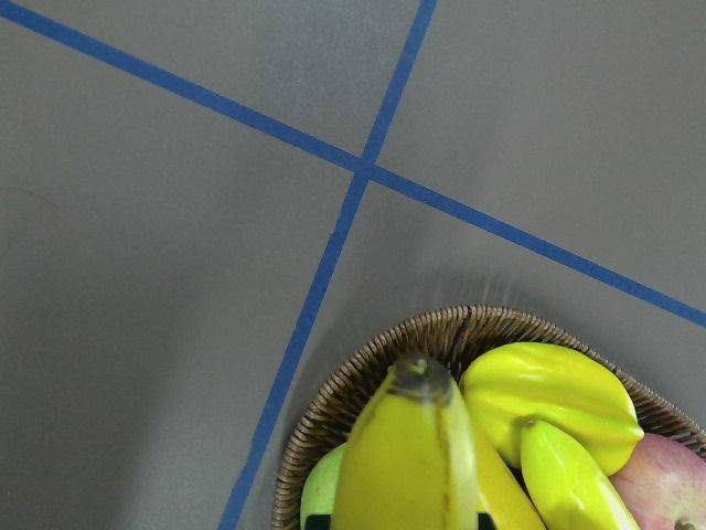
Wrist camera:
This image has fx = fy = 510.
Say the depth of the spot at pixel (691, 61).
37.9 centimetres.
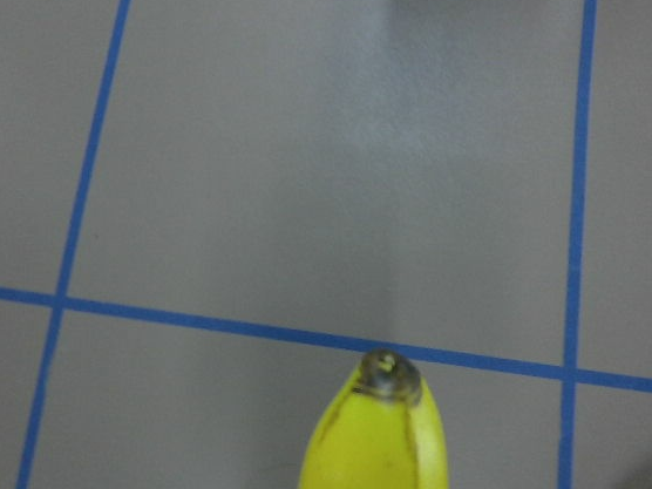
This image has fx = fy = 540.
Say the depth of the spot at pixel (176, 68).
47.1 centimetres.
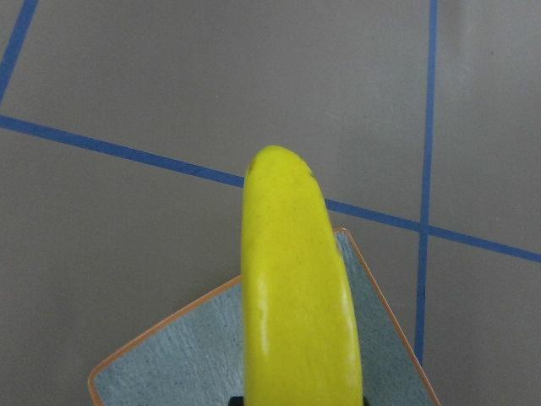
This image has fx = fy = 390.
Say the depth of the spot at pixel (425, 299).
39.3 centimetres.
